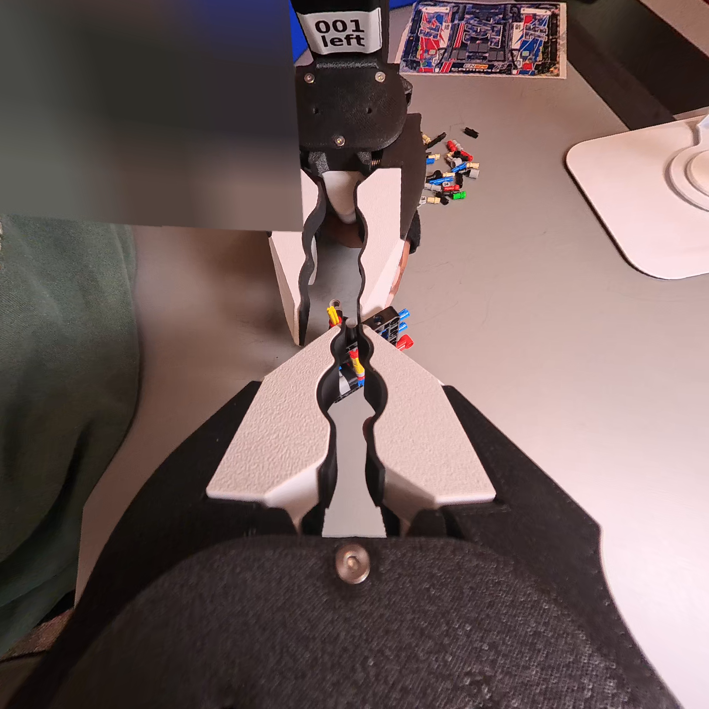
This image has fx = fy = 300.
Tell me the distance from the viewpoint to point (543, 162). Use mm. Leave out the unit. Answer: 302
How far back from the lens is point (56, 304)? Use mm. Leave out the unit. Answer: 206
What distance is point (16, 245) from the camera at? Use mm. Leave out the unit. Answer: 190
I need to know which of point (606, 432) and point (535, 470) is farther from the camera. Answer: point (606, 432)
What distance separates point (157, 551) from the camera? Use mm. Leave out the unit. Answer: 54
